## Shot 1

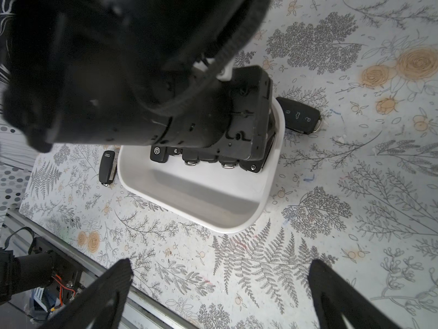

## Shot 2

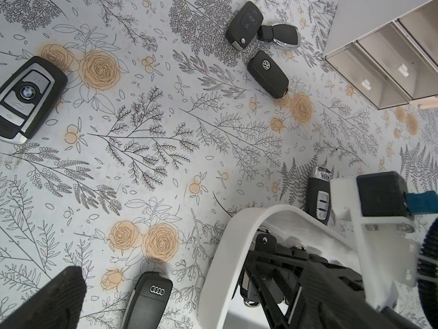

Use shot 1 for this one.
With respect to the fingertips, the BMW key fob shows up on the left side of the frame.
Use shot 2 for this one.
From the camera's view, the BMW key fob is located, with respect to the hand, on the left.
